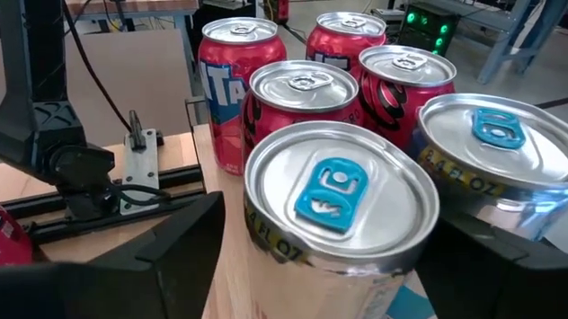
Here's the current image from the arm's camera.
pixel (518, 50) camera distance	108.1 inches
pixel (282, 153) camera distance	3.4 inches
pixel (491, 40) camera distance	109.4 inches
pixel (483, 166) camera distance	3.4 inches
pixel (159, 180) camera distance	17.3 inches
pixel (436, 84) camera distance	6.1 inches
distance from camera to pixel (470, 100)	4.5 inches
